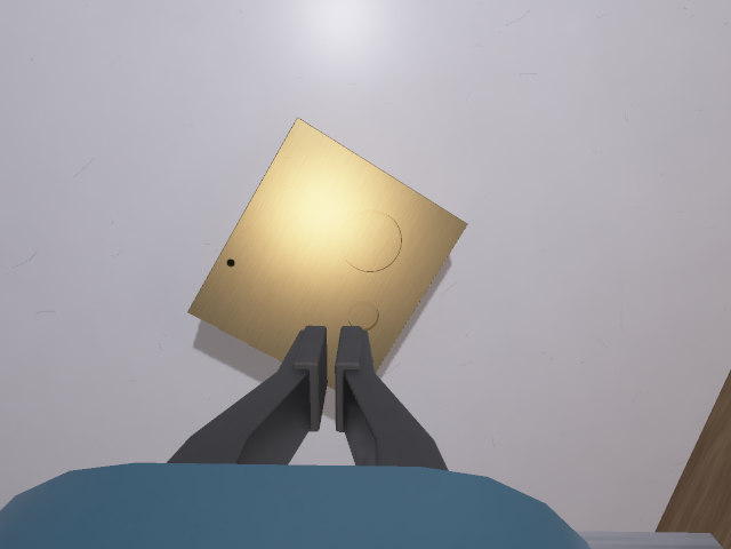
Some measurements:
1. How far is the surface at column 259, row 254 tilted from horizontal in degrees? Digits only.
0
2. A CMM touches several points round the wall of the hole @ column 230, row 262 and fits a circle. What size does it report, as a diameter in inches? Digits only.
0.2
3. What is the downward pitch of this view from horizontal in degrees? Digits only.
79
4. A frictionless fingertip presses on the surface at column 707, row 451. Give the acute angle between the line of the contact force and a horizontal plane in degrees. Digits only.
0
